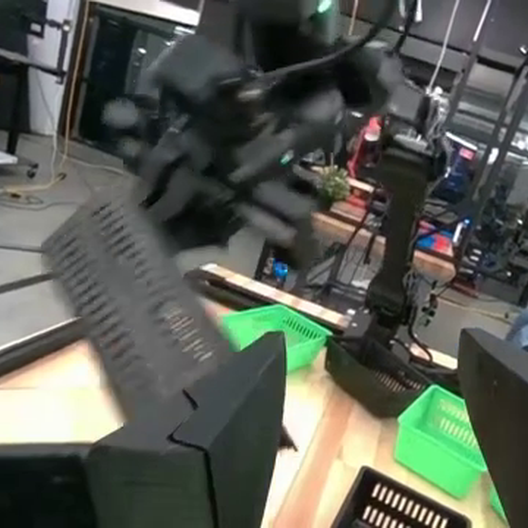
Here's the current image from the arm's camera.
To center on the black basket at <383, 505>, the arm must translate right.
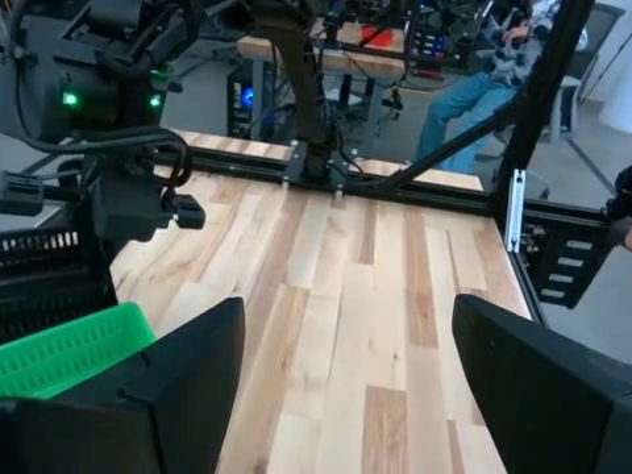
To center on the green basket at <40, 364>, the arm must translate left.
